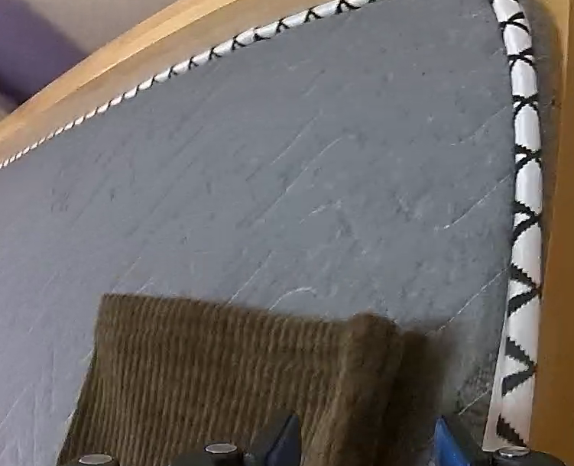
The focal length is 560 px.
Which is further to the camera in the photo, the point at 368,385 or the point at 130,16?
the point at 130,16

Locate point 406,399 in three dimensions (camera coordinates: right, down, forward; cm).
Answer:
(4.2, 6.0, 19.8)

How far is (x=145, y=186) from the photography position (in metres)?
0.439

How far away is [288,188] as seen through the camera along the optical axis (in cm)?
30.7

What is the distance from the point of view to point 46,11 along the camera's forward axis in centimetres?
117.5

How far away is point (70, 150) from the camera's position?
2.157 feet

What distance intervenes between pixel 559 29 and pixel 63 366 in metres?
0.395

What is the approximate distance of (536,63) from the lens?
0.248 m

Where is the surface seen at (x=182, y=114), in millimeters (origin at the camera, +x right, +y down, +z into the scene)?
(-88, -99, 465)

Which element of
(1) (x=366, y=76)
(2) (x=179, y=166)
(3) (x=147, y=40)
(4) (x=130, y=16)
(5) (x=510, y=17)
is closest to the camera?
(5) (x=510, y=17)

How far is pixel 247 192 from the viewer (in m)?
0.334

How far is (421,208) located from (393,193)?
0.020 meters

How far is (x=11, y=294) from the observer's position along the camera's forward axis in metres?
0.554

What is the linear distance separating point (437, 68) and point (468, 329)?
5.74 inches

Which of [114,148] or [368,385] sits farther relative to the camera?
[114,148]

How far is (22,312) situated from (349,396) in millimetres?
413

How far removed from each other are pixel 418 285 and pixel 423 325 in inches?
0.65

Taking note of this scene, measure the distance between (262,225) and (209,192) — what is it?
0.073 meters

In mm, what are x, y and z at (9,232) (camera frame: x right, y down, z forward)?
(-358, -8, 680)

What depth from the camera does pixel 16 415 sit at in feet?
1.349

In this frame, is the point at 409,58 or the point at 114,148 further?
the point at 114,148

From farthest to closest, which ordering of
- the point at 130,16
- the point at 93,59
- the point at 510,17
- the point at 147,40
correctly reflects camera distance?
the point at 130,16, the point at 93,59, the point at 147,40, the point at 510,17

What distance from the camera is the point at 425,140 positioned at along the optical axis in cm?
25.7
